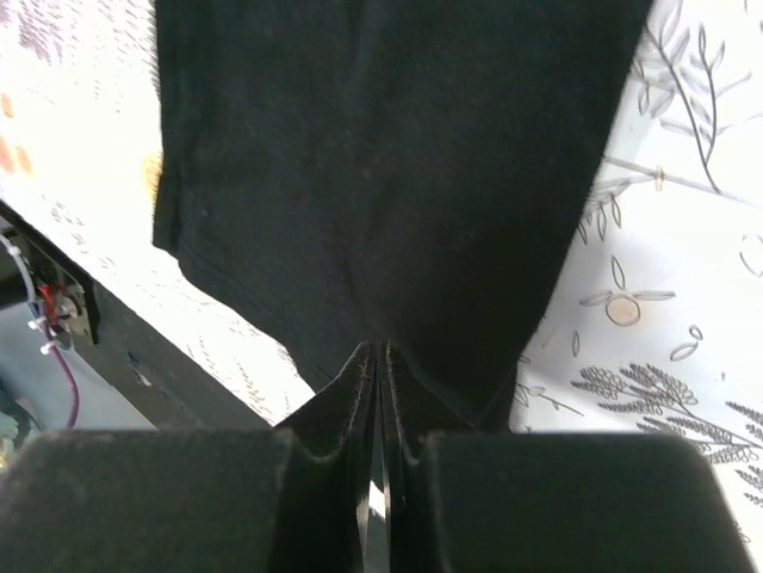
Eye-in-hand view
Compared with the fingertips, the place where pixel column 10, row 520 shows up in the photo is lower.
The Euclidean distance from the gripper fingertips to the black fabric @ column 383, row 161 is 67 mm.
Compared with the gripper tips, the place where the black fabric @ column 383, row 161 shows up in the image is higher.
